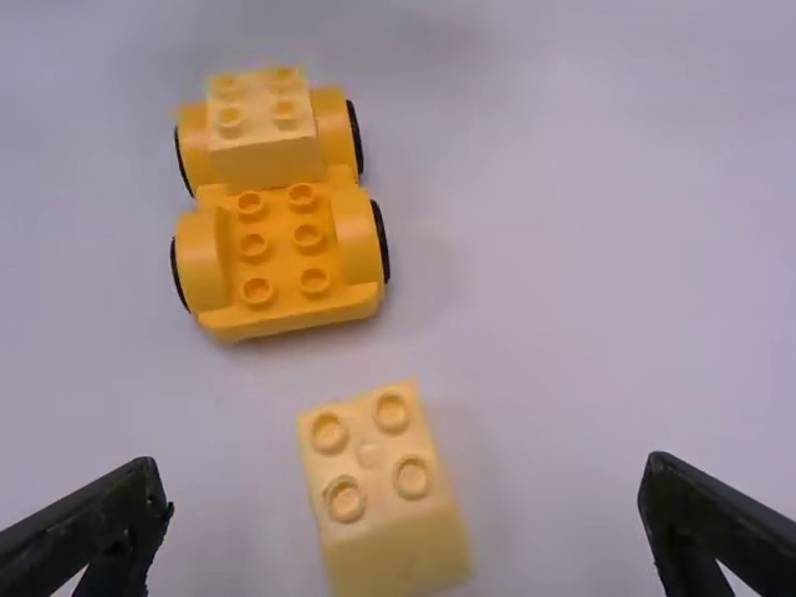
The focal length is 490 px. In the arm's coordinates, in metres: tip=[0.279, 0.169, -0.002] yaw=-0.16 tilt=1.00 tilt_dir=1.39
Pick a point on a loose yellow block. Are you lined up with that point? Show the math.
Loose yellow block: pixel (389, 527)
Where the gripper would land if it went straight down: (401, 500)
Error right in the picture ≈ -0.003 m
Error up in the picture ≈ -0.006 m
Picture right, in the arm's axes = (cos(yaw), sin(yaw)) = (cos(-0.16), sin(-0.16)) = (0.987, -0.159)
Picture up, in the arm's axes = (-sin(yaw), cos(yaw)) = (0.159, 0.987)
Move = error right × picture right + error up × picture up = -0.003 × (0.987, -0.159) + (-0.006) × (0.159, 0.987) = (-0.004, -0.005) m
New position = tip + move = (0.279, 0.169) + (-0.004, -0.005) = (0.275, 0.164) m
Distance to move = √((-0.004)² + (-0.005)²) = 0.006 m
Lined up (within 0.02 m)? 0.006 < 0.02, so yes
